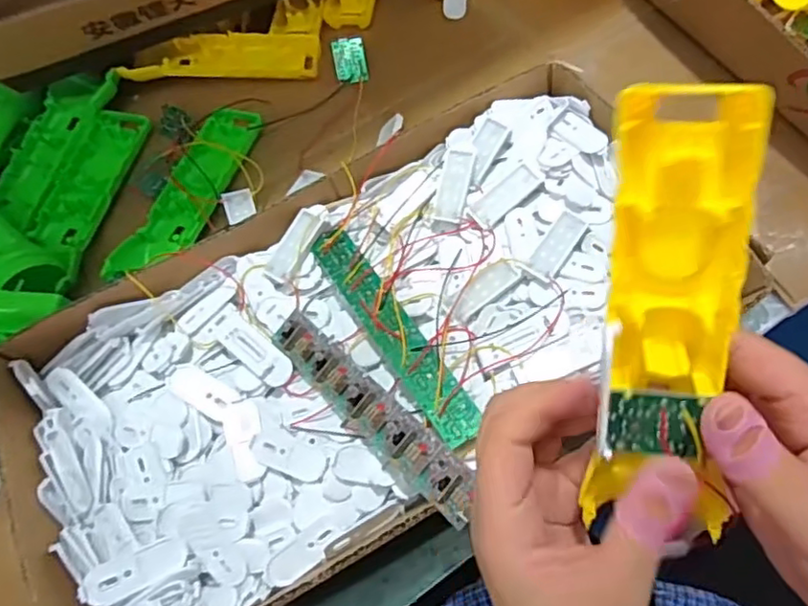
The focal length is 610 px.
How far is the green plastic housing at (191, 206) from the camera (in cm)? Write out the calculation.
Endpoints: (238, 108), (116, 280)
Actual size: about 16.0 cm
Size in pixels = sqrt((238 - 116)^2 + (280 - 108)^2) = 211 px
Depth = focal length * actual size / size in pixels = 610 * 16.0 / 211 = 46.3 cm
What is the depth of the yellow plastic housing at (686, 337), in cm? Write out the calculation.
Endpoints: (739, 84), (692, 529)
Actual size: about 15.1 cm
Size in pixels = sqrt((739 - 692)^2 + (529 - 84)^2) = 447 px
Depth = focal length * actual size / size in pixels = 610 * 15.1 / 447 = 20.6 cm
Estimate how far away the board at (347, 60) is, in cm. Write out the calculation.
Endpoints: (345, 37), (353, 84)
Actual size: about 4.0 cm
Size in pixels = sqrt((353 - 345)^2 + (84 - 37)^2) = 48 px
Depth = focal length * actual size / size in pixels = 610 * 4.0 / 48 = 50.8 cm
